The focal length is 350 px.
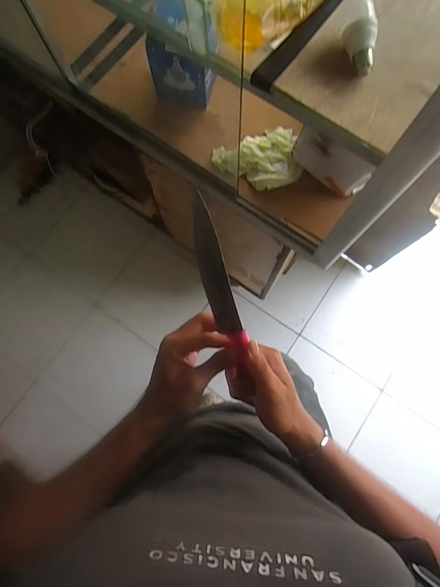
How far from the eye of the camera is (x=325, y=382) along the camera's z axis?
1.434 m

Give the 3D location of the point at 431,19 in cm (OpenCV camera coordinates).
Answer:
(30.0, -39.0, 49.1)

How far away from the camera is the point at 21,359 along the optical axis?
157.6 centimetres

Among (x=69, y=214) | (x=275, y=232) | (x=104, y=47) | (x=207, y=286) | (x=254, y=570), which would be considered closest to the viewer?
(x=254, y=570)

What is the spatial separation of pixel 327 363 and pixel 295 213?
89.0 cm

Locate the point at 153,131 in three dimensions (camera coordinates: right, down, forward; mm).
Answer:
(-161, -393, 840)

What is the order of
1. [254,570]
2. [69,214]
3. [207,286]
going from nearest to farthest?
[254,570]
[207,286]
[69,214]

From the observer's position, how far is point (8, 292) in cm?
170.2

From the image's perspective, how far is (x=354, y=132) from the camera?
45.1 cm

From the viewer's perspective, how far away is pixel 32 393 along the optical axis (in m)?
1.515

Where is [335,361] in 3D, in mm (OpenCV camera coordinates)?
(481, 284, 1437)

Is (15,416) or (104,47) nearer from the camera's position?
(104,47)

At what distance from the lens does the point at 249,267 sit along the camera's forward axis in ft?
4.165

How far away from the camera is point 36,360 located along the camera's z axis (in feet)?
5.116

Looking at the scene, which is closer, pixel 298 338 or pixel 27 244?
pixel 298 338

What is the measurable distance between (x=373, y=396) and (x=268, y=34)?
131.0cm

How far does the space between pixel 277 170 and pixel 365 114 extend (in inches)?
12.18

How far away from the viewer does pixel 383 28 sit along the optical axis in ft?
1.616

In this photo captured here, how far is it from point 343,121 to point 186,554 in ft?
1.609

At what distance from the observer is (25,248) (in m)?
1.726

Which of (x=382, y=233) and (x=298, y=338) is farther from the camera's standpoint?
(x=298, y=338)

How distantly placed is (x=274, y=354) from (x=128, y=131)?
74.7 cm
